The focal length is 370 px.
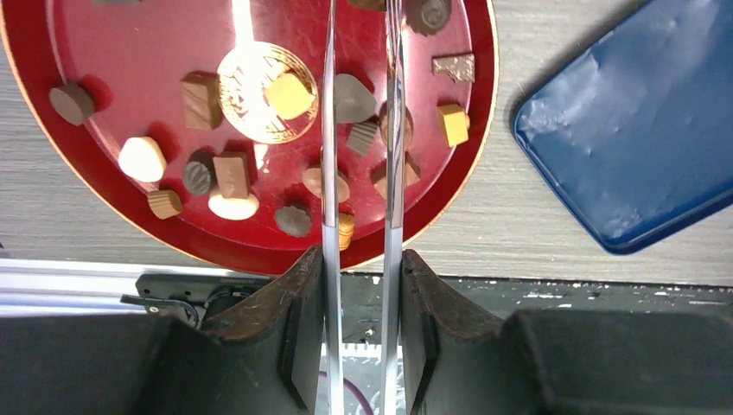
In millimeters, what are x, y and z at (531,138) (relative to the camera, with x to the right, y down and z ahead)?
(122, -53, 276)

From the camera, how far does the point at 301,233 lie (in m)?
0.303

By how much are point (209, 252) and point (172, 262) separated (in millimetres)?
63

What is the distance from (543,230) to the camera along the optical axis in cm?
32.7

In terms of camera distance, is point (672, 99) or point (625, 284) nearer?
point (672, 99)

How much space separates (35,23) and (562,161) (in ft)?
1.204

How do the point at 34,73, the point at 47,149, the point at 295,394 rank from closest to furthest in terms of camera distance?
the point at 295,394, the point at 34,73, the point at 47,149

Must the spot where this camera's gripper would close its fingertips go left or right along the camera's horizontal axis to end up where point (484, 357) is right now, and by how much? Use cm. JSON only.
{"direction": "right", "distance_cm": 1.7}

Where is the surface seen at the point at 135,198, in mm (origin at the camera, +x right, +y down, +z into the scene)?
(-186, -9, 298)

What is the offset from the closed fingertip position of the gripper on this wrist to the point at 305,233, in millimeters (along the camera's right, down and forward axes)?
(-47, 1, 155)

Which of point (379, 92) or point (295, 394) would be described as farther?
point (379, 92)

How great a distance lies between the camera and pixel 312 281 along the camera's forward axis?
11.5cm

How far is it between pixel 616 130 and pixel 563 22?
0.303 ft

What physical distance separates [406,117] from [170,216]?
0.675 feet

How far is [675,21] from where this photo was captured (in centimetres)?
23.0

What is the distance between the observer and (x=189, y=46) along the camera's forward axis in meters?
0.243

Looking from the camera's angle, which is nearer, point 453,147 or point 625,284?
point 453,147

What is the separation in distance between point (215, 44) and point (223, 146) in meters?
0.073

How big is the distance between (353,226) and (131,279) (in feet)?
0.780

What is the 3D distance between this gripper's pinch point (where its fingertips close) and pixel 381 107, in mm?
142

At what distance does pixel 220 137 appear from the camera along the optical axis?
0.278 metres

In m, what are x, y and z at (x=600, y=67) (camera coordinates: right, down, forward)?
(0.156, -0.095, 0.246)

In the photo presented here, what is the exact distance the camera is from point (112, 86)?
25.8cm

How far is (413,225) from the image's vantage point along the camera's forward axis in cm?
29.9

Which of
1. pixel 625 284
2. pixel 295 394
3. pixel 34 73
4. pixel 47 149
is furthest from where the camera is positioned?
pixel 625 284

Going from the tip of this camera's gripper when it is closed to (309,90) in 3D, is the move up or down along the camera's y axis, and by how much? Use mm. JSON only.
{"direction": "up", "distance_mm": 98}

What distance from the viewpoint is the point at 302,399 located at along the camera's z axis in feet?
0.324
